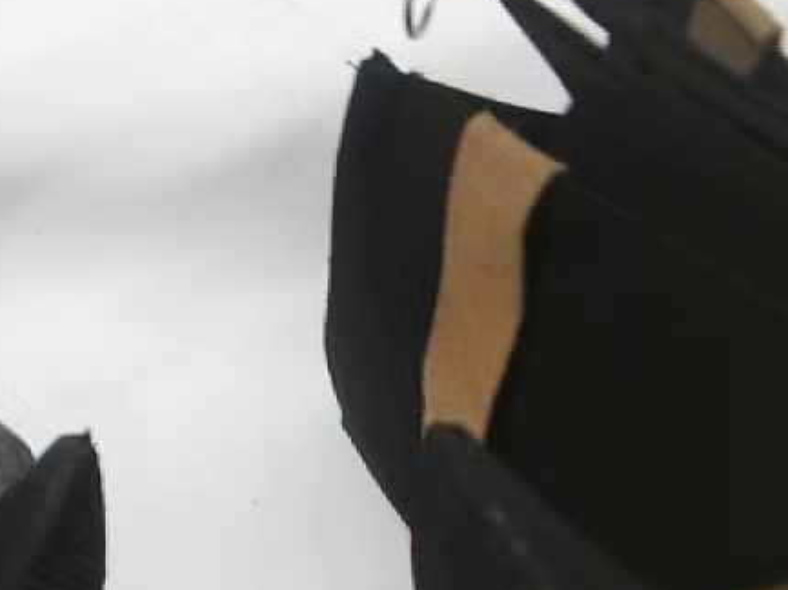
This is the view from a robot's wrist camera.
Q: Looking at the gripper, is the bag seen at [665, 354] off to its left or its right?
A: right
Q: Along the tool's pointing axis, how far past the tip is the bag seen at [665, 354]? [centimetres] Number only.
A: 8.1
